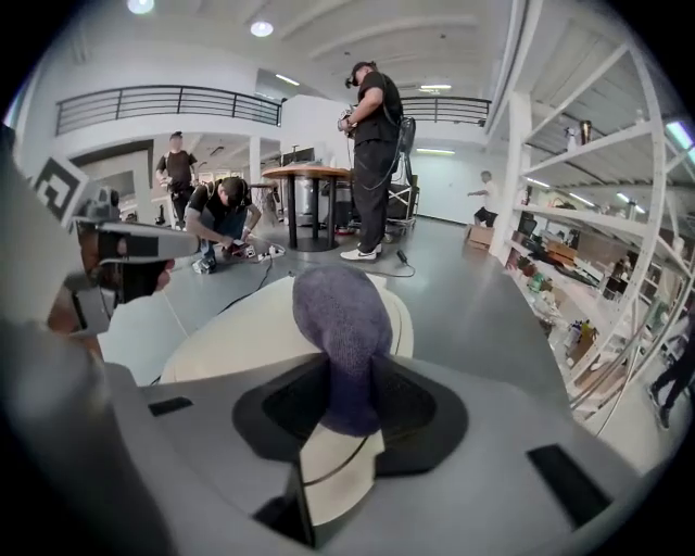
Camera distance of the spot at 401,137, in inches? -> 37.1
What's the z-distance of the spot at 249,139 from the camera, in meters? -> 3.587
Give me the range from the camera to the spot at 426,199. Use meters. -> 4.720
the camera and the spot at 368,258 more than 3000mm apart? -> No
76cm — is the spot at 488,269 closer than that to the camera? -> No
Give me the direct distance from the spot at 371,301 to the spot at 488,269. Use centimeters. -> 189.8
